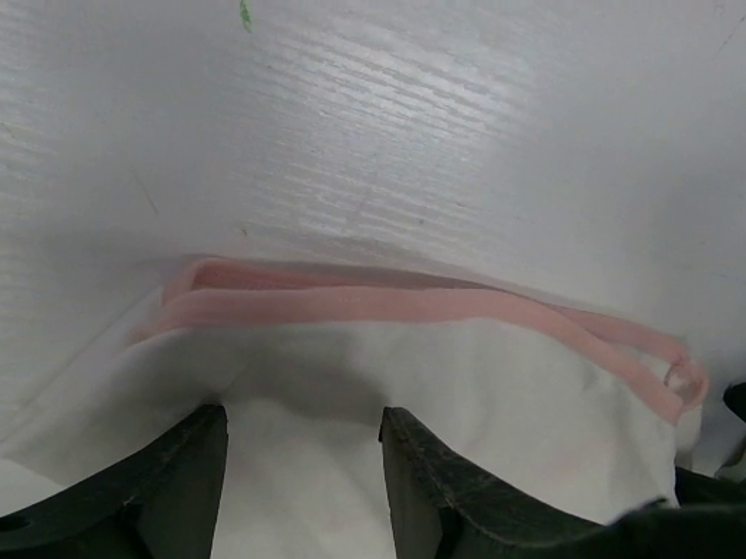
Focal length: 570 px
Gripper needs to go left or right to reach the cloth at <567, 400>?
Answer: From what I can see, right.
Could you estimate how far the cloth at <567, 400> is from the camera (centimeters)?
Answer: 18.6 cm.
